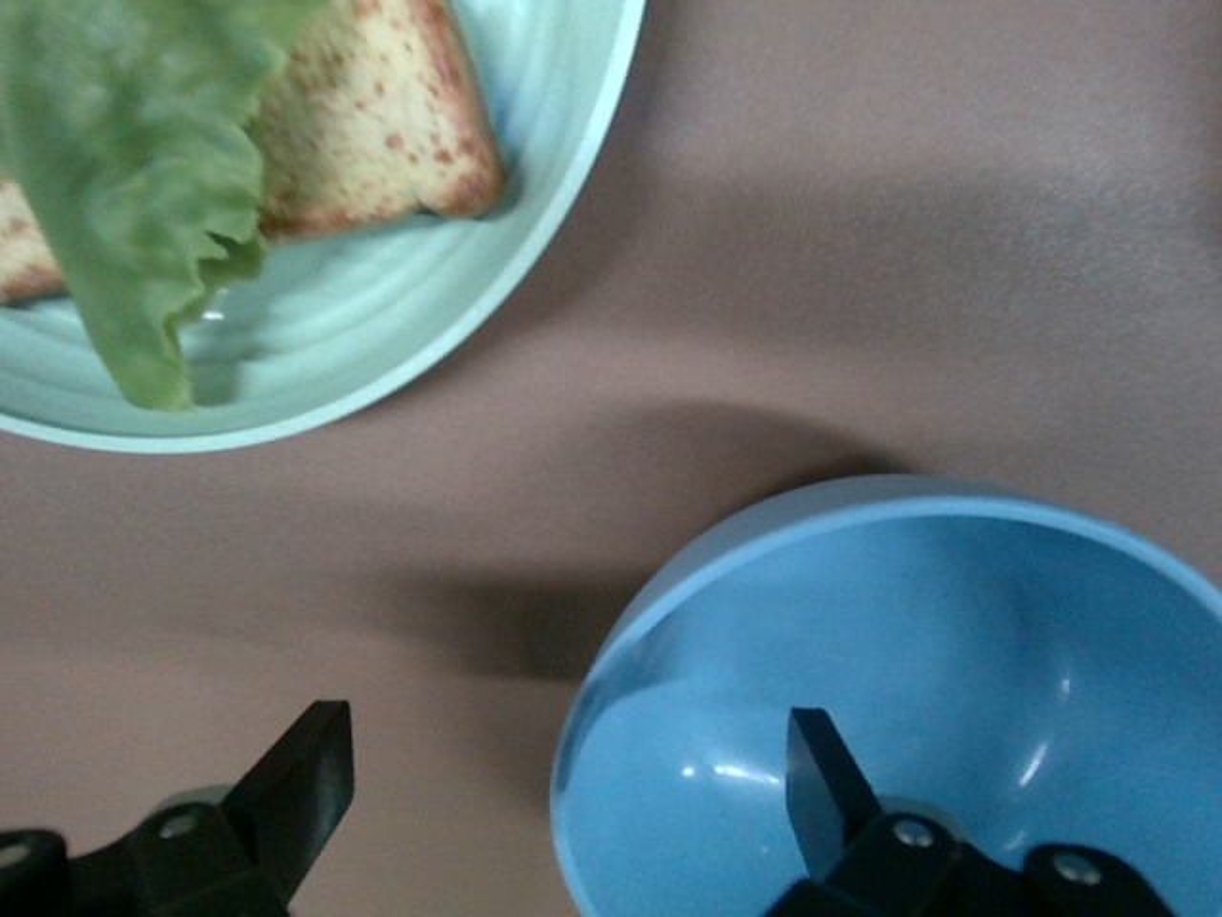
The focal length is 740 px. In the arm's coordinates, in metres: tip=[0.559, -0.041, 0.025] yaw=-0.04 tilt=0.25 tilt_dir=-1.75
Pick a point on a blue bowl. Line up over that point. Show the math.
Blue bowl: pixel (1012, 660)
Where the gripper would land: (570, 746)
Error right in the image: about 0.103 m
Error up in the image: about 0.011 m
Image right, in the arm's axes = (cos(yaw), sin(yaw)) = (cos(-0.04), sin(-0.04)) = (0.999, -0.040)
Image up, in the arm's axes = (-sin(yaw), cos(yaw)) = (0.040, 0.999)
Move = error right * image right + error up * image up = 0.103 * (0.999, -0.040) + 0.011 * (0.040, 0.999) = (0.103, 0.007) m
Goal = tip + move = (0.559, -0.041) + (0.103, 0.007) = (0.662, -0.034) m
Distance to move = sqrt(0.103^2 + 0.007^2) = 0.103 m
Lined up already (within 0.02 m)? 0.103 >= 0.02, so no
